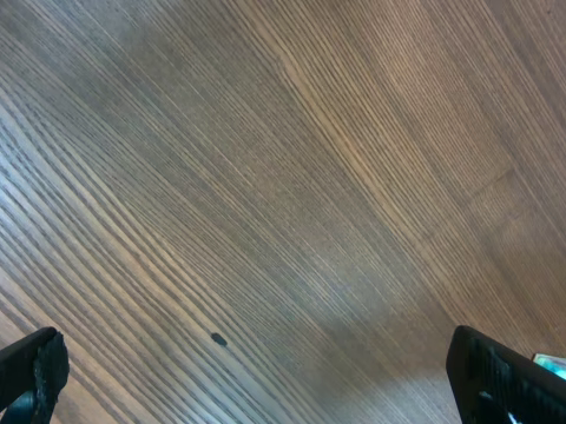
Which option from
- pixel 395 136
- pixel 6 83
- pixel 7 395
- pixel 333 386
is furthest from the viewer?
pixel 333 386

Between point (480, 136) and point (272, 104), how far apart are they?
0.151 metres

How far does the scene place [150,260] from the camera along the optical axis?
0.775ft

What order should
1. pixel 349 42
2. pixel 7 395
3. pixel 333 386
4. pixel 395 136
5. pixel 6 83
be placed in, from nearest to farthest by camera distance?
pixel 7 395
pixel 6 83
pixel 349 42
pixel 395 136
pixel 333 386

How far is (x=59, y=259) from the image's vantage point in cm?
22.2

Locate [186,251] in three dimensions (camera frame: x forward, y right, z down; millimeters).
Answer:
(241, -62, 25)

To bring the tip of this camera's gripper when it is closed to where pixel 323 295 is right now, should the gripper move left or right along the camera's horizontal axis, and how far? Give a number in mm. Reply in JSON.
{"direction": "right", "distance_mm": 36}

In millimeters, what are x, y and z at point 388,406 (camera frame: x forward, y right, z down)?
(308, 84, 155)

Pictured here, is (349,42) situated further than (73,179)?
Yes

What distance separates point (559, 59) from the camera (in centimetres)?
28.0

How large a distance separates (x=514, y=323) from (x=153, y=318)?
284mm

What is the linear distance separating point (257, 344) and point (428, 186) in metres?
0.163

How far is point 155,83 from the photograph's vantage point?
0.216 m

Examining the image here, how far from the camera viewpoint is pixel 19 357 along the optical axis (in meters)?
0.074

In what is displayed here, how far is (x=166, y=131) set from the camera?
22.3 cm

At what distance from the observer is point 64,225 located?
21.9cm

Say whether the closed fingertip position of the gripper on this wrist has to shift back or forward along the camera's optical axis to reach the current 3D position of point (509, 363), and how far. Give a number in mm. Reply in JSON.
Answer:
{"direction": "back", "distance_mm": 19}

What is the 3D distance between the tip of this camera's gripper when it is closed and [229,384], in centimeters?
19.8

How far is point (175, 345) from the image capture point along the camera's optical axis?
253 mm

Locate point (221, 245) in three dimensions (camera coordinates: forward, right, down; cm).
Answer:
(24.6, -4.0, 2.2)

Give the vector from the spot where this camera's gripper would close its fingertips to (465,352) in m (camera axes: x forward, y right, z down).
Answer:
(-0.004, 0.049, -0.002)

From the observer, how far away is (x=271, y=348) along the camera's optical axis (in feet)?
0.889

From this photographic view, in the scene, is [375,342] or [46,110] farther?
[375,342]

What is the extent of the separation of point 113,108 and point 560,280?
36.0 centimetres

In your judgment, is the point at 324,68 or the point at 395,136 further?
the point at 395,136

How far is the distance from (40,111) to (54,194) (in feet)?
0.156

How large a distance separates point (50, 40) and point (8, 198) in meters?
0.091
